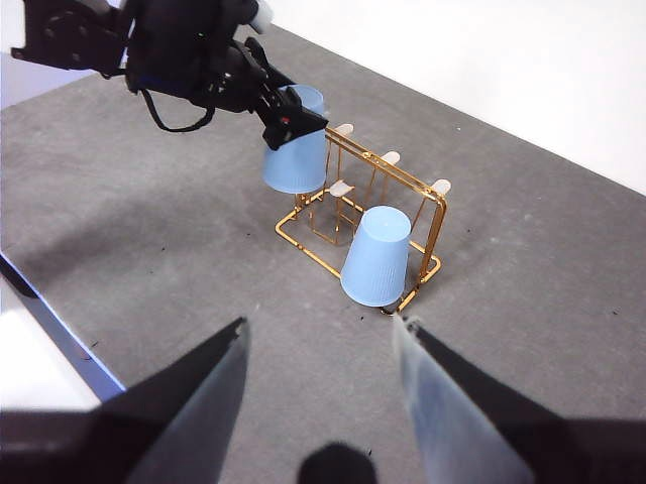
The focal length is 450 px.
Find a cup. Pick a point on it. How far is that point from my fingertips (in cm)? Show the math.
Where the fingertips would meet: at (330, 328), depth ≈ 13.4 cm
Cup: at (373, 272), depth ≈ 52.0 cm
Ahead = object depth - fingertip depth = 52.0 - 13.4 = 38.6 cm
Right of the fingertips ≈ 4.9 cm
Down from the fingertips ≈ 1.1 cm
Total distance = √(ahead² + right² + down²) = √(38.6² + 4.9² + 1.1²) = 38.9 cm
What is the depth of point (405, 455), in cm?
48.9
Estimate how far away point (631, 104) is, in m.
0.715
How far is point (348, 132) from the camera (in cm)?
61.2
